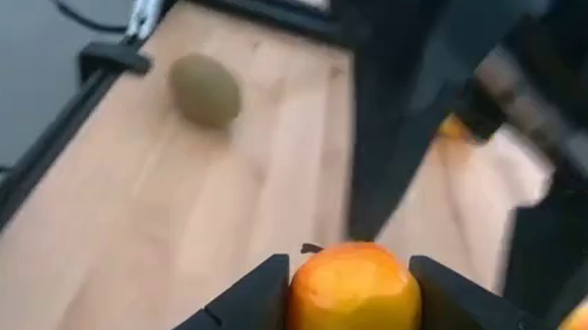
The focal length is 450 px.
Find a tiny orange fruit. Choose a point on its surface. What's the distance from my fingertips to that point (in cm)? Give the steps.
Where the fingertips would meet: pixel (359, 271), depth ≈ 10.9 cm
Tiny orange fruit: pixel (351, 311), depth ≈ 8.4 cm
Forward = object depth - fingertip depth = 8.4 - 10.9 = -2.5 cm
Right of the fingertips ≈ -0.4 cm
Down from the fingertips ≈ 0.3 cm
Straight-line distance = √(forward² + right² + down²) = √((-2.5)² + (-0.4)² + 0.3²) = 2.5 cm
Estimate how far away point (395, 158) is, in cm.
11.4
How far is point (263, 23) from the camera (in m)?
0.55
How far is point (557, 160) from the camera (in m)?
0.17
